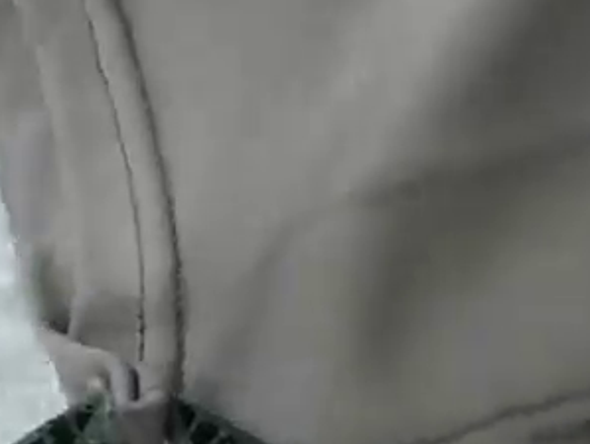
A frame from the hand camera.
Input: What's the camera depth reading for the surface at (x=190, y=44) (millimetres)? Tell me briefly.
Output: Close to 150 millimeters.
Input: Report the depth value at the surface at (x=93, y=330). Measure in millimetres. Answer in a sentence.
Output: The camera is 151 millimeters from the surface at (x=93, y=330).
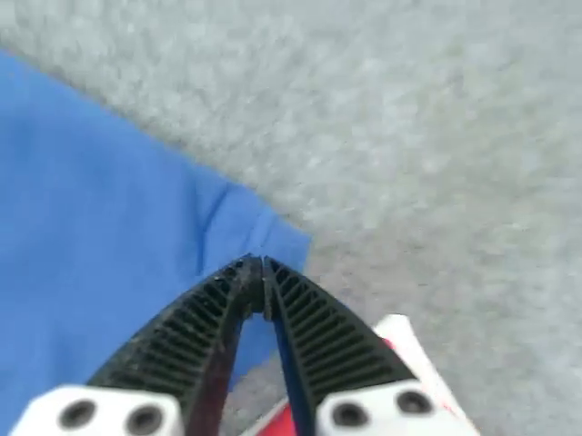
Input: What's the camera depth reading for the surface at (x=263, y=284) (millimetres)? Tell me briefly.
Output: Close to 128 millimeters.
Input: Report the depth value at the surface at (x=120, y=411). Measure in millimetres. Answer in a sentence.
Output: The camera is 72 millimeters from the surface at (x=120, y=411).
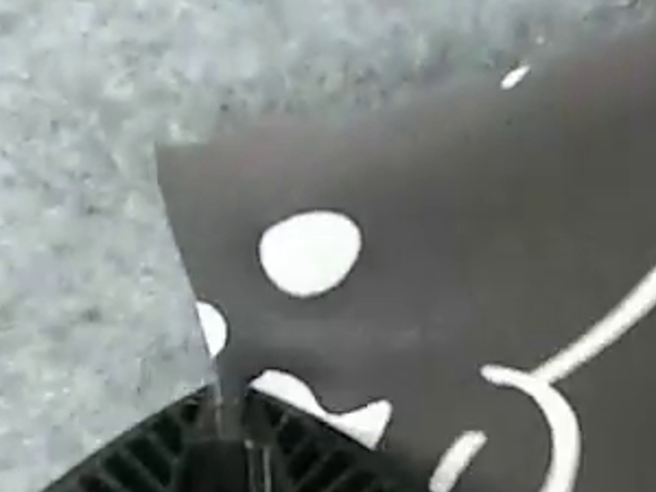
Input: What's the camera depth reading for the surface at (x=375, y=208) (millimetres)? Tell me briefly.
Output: Close to 117 millimeters.
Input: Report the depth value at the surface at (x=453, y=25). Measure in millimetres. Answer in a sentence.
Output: The camera is 122 millimeters from the surface at (x=453, y=25).
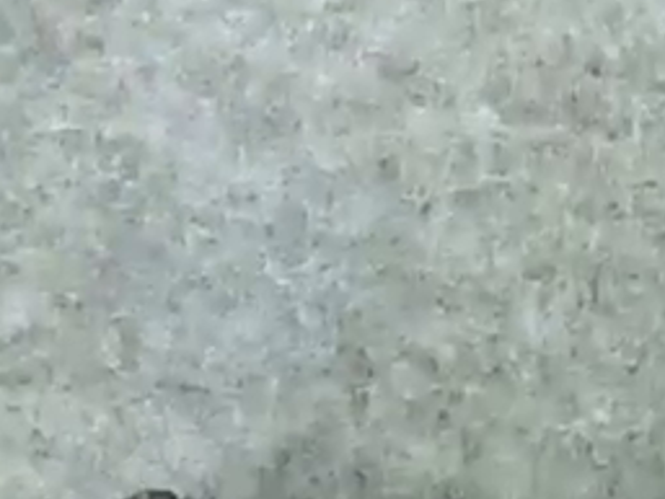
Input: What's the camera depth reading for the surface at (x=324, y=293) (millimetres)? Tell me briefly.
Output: Close to 147 millimeters.
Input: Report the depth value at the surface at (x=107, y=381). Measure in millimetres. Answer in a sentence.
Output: The camera is 144 millimeters from the surface at (x=107, y=381).
